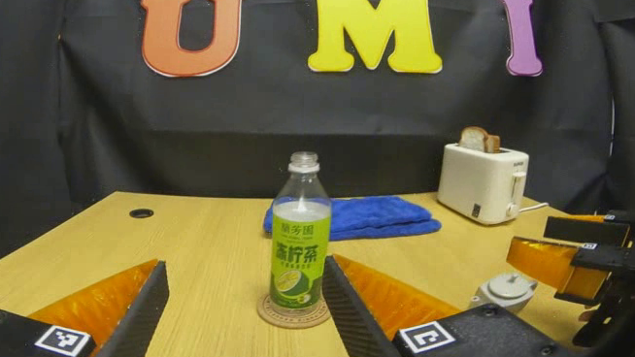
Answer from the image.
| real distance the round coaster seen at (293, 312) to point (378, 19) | 0.699 meters |
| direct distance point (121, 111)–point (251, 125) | 0.336 meters |
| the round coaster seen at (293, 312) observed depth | 0.303 meters |
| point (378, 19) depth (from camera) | 0.647 meters |
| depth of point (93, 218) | 0.476 meters |
